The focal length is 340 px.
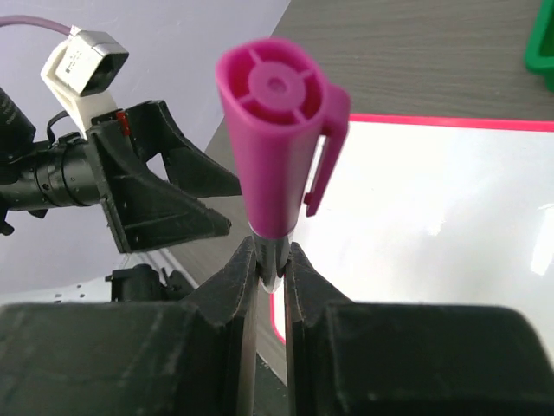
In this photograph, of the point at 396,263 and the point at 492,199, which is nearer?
the point at 492,199

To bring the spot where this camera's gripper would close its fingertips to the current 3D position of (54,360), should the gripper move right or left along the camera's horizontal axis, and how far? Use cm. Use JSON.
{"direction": "left", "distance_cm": 1.8}

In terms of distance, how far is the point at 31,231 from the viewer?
0.685m

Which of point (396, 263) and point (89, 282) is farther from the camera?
point (89, 282)

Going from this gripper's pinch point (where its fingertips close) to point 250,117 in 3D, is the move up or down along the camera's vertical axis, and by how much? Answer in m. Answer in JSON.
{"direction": "up", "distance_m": 0.031}

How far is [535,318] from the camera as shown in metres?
0.208

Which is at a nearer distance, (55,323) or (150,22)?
(55,323)

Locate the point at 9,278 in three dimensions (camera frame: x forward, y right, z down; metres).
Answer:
(0.694, -0.555, 0.147)

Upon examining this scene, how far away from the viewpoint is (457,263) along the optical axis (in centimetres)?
23.9

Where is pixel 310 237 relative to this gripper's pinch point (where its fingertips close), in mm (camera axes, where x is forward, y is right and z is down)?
(191, 35, 12)

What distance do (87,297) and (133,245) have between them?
0.851ft

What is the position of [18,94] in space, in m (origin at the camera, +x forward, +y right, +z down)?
(0.587, -0.455, -0.199)

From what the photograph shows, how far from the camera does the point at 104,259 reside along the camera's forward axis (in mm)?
797

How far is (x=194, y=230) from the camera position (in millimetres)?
268

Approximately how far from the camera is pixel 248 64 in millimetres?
52

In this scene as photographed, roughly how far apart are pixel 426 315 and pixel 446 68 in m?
0.500

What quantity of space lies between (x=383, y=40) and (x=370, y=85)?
0.085 m

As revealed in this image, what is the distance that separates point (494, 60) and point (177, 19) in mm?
587

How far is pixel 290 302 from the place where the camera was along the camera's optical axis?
0.277 feet

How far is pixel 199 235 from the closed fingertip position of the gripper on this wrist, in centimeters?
13.4

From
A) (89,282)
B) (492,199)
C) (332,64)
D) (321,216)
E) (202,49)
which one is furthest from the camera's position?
(202,49)

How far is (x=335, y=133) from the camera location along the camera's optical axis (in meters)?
0.060

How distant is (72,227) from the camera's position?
2.389ft

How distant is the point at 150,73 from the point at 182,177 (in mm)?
459

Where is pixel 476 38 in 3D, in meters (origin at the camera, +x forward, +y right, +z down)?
(0.434, 0.257, -0.219)

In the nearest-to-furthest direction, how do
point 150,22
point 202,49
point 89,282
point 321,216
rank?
point 321,216 → point 89,282 → point 150,22 → point 202,49

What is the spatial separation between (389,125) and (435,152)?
0.039 metres
